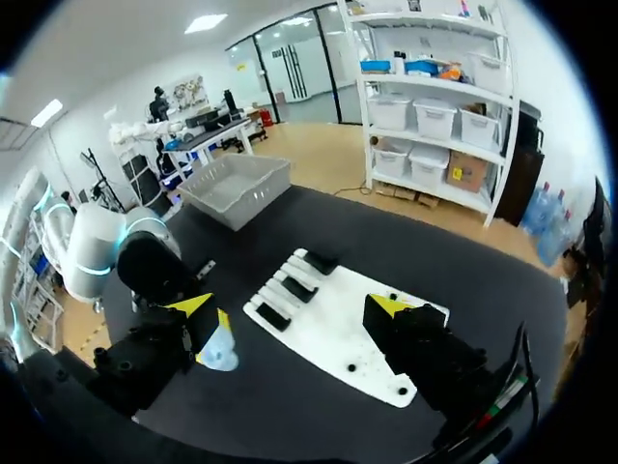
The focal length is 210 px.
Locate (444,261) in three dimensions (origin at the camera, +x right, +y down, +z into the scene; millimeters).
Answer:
(267, 65, 295)

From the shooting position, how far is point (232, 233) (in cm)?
48.2

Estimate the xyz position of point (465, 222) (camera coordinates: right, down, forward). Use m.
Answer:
(1.342, -0.022, 1.214)

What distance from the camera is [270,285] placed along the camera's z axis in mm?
340

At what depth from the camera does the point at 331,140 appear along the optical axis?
9.174 ft

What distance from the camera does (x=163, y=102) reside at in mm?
2173

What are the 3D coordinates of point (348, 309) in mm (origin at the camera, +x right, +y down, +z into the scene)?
(76, 125, 279)

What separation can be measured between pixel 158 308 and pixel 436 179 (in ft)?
5.509

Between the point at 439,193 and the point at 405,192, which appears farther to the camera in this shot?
the point at 405,192

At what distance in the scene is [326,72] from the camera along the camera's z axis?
2.811 m

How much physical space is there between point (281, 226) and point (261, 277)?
138 millimetres

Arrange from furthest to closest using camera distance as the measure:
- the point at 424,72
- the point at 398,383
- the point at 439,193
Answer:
the point at 439,193 → the point at 424,72 → the point at 398,383

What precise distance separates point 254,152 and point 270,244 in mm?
3006

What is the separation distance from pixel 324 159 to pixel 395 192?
1.072 m

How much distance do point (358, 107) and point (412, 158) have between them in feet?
7.617

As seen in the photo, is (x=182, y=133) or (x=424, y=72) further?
(x=182, y=133)

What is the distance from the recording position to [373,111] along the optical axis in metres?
1.246

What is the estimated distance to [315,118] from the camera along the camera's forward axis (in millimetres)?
3669

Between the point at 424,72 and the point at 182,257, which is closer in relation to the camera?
the point at 182,257

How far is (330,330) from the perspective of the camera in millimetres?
262

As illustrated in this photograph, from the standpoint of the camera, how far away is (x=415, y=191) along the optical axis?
1.550 m

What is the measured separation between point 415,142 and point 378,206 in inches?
26.79

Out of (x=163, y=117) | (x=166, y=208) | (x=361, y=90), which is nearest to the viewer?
(x=361, y=90)
